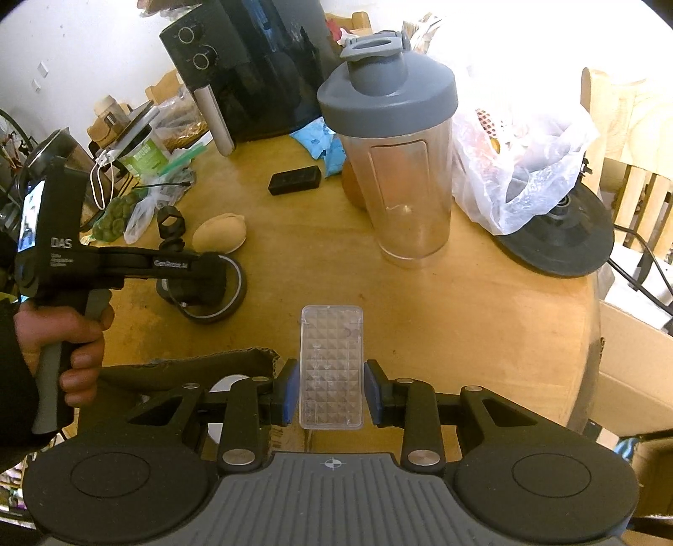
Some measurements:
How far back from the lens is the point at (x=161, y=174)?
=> Around 50.3 centimetres.
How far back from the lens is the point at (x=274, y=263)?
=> Around 34.6 centimetres.
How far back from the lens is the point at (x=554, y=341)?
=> Around 21.6 centimetres.
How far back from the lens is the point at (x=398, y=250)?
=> Around 27.6 centimetres.
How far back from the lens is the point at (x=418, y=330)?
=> Around 26.0 centimetres.
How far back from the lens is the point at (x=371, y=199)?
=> Around 23.4 centimetres.
